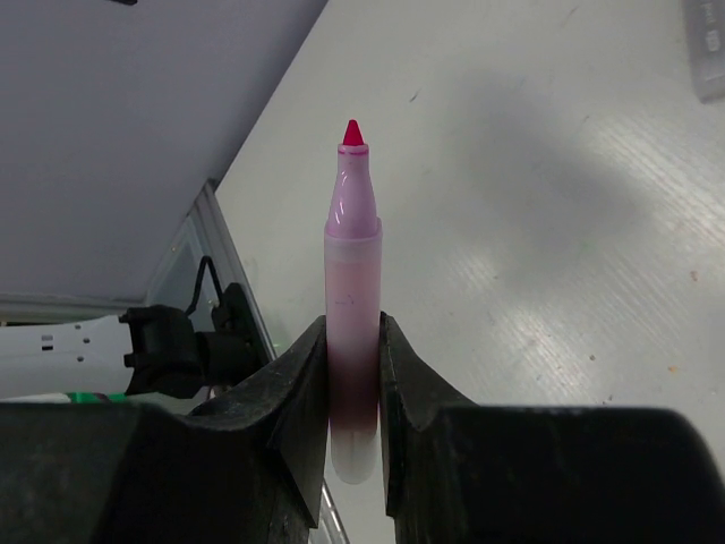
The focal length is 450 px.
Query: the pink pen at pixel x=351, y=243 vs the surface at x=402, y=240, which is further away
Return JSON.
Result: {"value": "surface at x=402, y=240"}
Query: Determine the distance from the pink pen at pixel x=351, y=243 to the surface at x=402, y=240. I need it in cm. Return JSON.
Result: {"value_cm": 31.0}
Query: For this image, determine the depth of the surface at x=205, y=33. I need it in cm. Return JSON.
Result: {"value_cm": 53.6}
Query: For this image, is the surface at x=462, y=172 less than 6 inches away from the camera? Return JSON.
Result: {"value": false}
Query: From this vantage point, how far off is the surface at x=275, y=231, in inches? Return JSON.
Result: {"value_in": 21.8}
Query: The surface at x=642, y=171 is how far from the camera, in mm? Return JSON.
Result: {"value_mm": 281}
